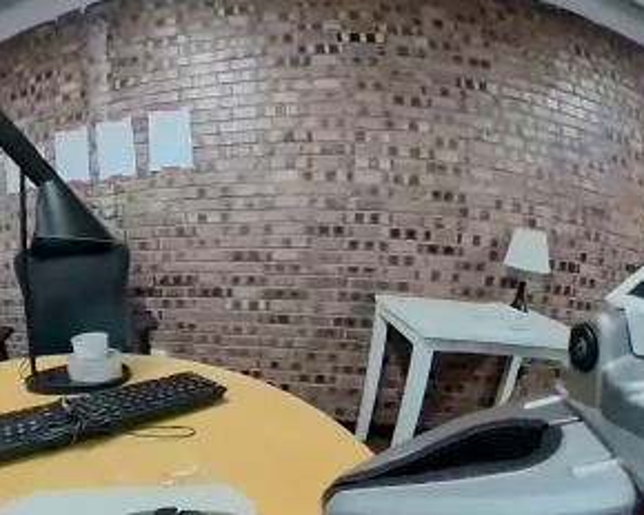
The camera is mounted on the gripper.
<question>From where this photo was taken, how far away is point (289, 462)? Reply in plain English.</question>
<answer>In this image, the depth of point (289, 462) is roughly 37.6 cm.</answer>
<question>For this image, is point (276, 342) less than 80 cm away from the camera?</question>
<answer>No</answer>
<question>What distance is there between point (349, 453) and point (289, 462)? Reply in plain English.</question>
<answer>In the real scene, point (349, 453) and point (289, 462) are separated by 8.7 cm, point to point.</answer>
